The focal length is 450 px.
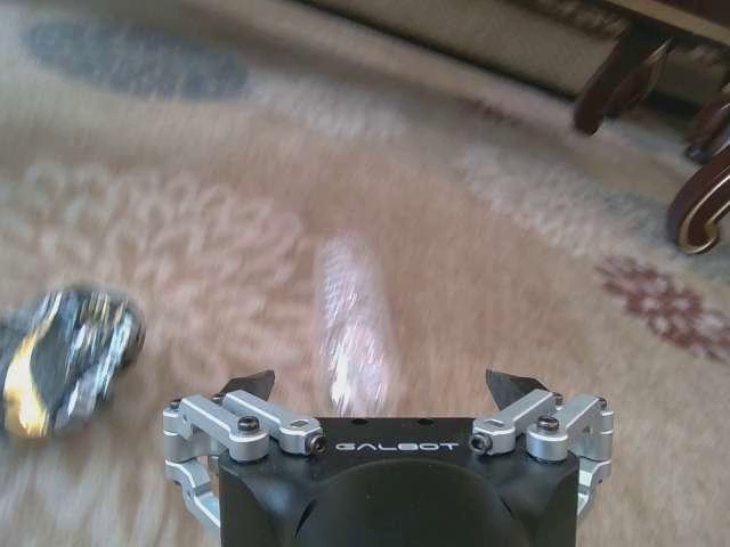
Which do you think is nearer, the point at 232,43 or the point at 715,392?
the point at 715,392

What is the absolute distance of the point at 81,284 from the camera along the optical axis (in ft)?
1.147

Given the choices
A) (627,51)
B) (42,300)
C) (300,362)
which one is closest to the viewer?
(42,300)

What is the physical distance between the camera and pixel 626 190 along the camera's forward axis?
1016 mm

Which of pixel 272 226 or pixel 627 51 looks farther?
pixel 627 51

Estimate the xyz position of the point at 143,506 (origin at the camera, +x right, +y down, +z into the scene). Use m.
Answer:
(-0.119, 0.127, 0.243)

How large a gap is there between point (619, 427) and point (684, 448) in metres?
0.064

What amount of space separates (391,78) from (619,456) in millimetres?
1091

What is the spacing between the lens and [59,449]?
25.3cm

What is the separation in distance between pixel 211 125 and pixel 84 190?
250 mm

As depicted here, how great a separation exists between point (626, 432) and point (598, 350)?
0.109 metres

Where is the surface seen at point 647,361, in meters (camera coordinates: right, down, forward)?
(0.324, 0.096, 0.497)

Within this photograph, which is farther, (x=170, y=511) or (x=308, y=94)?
(x=308, y=94)

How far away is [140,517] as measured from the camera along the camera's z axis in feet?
0.782

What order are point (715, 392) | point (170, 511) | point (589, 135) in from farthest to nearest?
point (589, 135) > point (715, 392) > point (170, 511)

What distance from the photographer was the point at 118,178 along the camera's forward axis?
476 mm

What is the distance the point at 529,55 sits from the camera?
1659mm

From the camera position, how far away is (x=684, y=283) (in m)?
0.699

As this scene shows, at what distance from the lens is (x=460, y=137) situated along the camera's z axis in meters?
0.957

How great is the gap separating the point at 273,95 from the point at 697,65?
2.314 meters

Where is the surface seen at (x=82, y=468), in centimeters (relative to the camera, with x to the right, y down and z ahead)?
(-15.6, 10.9, 24.9)

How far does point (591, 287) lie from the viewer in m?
0.595

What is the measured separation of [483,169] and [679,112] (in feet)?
7.150
